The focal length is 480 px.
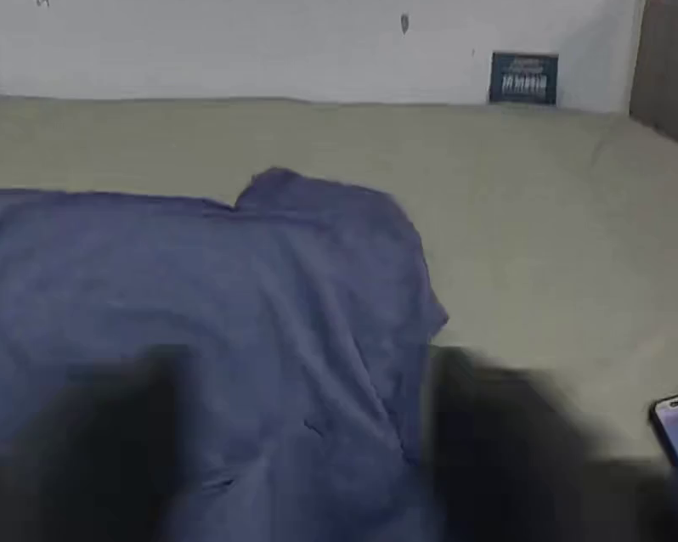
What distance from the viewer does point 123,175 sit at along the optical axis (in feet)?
2.354

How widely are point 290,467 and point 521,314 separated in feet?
0.907

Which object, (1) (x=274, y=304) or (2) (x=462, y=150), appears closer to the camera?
(1) (x=274, y=304)

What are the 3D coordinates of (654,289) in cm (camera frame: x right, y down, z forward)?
(35.9, 4.2, 48.7)

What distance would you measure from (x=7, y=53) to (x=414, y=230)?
4.303 ft

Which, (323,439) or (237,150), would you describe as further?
(237,150)

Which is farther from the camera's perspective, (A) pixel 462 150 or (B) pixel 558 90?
(B) pixel 558 90

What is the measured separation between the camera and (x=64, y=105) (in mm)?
1037

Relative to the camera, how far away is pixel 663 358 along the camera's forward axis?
412 mm

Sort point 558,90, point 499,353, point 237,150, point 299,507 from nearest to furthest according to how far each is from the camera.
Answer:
point 299,507 < point 499,353 < point 237,150 < point 558,90

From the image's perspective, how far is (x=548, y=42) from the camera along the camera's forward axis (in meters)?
1.034

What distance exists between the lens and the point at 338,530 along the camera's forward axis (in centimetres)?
31.1

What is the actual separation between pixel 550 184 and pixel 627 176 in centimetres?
15.2

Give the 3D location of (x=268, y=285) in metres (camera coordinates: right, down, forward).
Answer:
(-0.072, 0.017, 0.503)

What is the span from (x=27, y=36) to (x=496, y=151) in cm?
127.9

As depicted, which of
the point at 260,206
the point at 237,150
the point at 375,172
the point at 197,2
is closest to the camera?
the point at 260,206

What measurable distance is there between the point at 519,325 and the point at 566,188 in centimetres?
33.0

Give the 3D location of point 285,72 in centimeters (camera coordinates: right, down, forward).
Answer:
(-13.0, -48.4, 111.0)

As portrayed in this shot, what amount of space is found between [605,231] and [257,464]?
0.512 m

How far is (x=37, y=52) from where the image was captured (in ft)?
3.592

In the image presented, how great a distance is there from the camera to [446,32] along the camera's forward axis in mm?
1038

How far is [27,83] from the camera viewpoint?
3.779ft

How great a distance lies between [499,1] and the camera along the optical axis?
983 mm
